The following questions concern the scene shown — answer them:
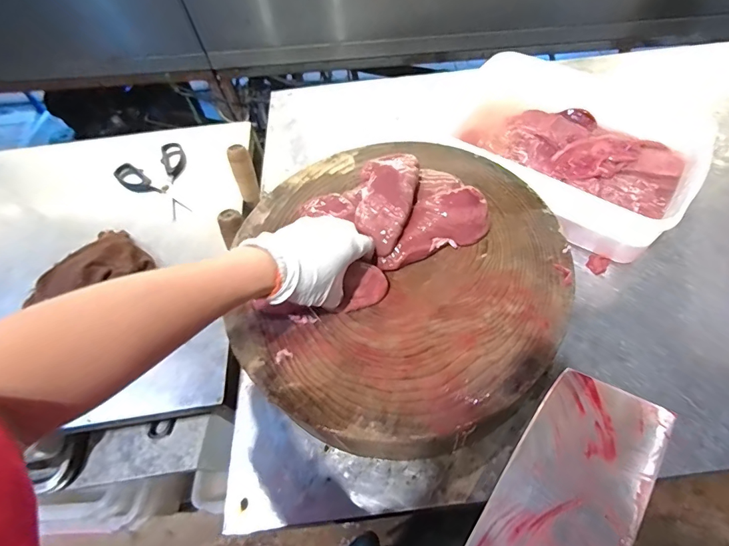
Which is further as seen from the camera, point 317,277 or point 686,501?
point 686,501

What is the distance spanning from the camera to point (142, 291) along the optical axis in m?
0.309

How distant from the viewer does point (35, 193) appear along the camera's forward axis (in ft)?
2.824

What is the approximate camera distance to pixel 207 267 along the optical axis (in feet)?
1.097

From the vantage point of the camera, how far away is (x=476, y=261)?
478mm

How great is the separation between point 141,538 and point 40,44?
1.531 m

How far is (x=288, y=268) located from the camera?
1.168 feet

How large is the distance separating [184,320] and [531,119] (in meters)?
0.628

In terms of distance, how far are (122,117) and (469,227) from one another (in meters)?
1.556

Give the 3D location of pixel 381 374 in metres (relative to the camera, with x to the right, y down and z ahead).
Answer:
(0.019, 0.104, 0.423)

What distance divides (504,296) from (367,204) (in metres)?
0.190

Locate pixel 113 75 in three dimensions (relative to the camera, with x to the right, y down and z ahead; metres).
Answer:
(-0.758, -0.606, 1.358)

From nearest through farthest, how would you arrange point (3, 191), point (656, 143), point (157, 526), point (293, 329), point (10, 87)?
point (293, 329), point (656, 143), point (3, 191), point (157, 526), point (10, 87)

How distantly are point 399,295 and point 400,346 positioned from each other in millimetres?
61

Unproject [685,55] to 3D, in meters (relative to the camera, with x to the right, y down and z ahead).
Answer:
(0.678, -0.460, 0.806)

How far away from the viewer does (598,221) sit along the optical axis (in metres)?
0.533

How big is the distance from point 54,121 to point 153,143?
158.6 cm

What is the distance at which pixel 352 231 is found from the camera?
0.433 m

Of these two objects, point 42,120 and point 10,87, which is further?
point 42,120

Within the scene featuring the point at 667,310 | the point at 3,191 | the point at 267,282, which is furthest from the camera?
the point at 3,191

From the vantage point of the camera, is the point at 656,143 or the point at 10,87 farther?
the point at 10,87

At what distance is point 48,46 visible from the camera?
4.811 ft

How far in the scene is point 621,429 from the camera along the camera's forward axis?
35.0 cm
